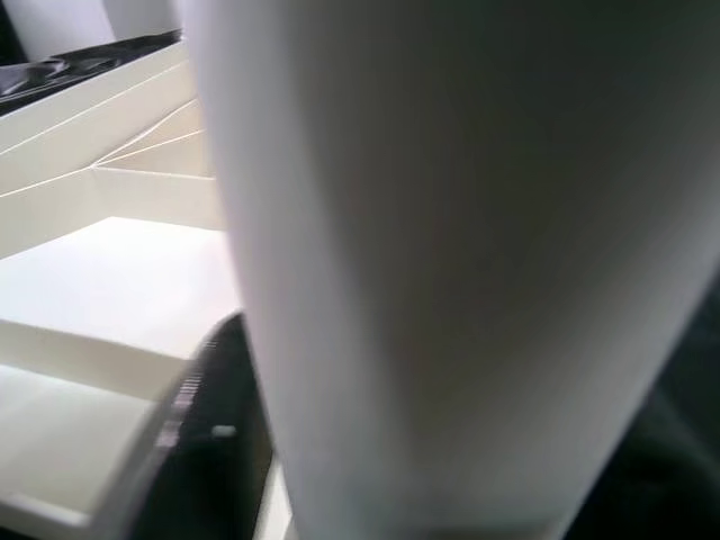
depth to the spot at pixel 269,198 (centimeters) ... 6
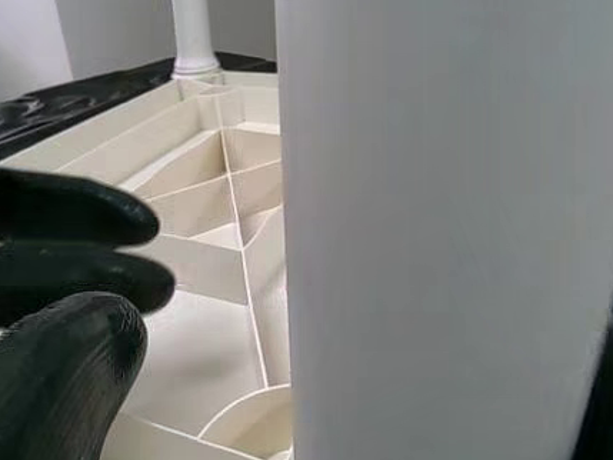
depth to the leg located at 452,247 (centimeters) ... 5
